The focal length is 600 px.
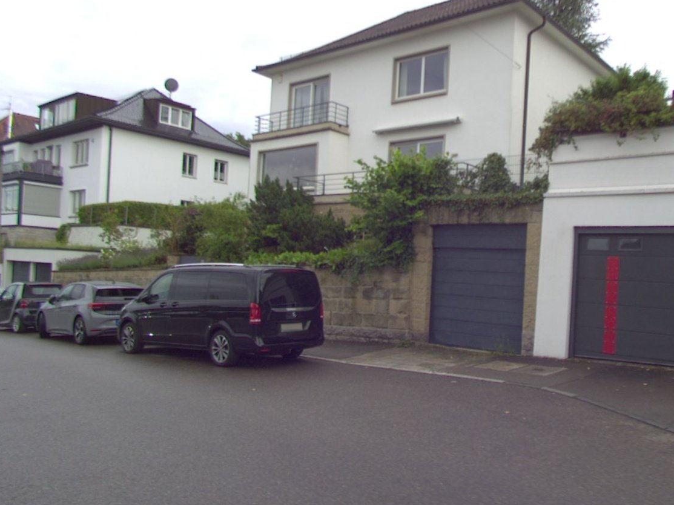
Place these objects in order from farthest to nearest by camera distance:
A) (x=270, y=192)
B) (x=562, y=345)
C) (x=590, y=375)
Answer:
(x=270, y=192) > (x=562, y=345) > (x=590, y=375)

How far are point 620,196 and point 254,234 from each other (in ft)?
39.7

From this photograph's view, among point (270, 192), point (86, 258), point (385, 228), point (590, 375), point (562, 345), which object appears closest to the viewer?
point (590, 375)

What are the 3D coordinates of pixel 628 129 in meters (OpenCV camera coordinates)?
(5.45, -2.25, 10.76)

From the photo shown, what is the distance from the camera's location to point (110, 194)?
40069mm

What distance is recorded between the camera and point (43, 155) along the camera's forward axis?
153ft

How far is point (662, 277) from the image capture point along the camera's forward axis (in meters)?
10.1

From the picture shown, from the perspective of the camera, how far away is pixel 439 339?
13.6m

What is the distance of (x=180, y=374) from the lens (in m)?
11.0

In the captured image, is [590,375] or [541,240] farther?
[541,240]

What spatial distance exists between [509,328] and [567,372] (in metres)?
2.56

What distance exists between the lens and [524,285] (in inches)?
482

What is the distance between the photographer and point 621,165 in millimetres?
10699

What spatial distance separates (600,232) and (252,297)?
6.53 metres

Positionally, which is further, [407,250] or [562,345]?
[407,250]

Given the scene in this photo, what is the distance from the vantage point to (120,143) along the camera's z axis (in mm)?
40397

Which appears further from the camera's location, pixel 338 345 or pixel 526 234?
pixel 338 345

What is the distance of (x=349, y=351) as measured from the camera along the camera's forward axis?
13549 millimetres

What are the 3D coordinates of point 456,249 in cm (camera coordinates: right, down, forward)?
(271, -6, 1340)

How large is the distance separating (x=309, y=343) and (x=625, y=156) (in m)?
6.87

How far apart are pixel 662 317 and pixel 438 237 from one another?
17.2 ft

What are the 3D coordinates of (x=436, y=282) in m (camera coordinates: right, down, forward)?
(2.31, 0.68, 13.84)

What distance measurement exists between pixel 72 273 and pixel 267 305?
18.8m
